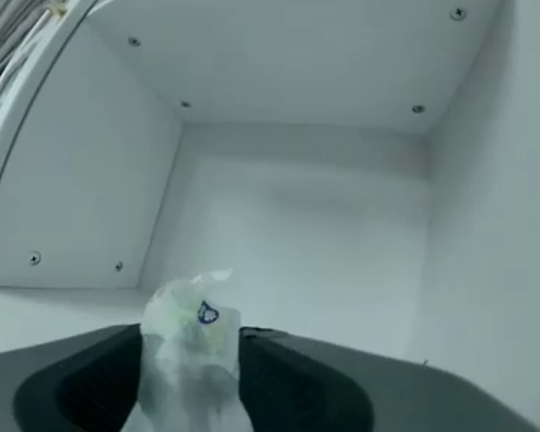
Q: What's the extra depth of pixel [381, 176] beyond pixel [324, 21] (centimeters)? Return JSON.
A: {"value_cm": 13.0}
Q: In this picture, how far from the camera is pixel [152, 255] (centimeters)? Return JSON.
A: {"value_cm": 32.6}
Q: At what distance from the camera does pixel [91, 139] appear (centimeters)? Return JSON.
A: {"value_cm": 19.4}
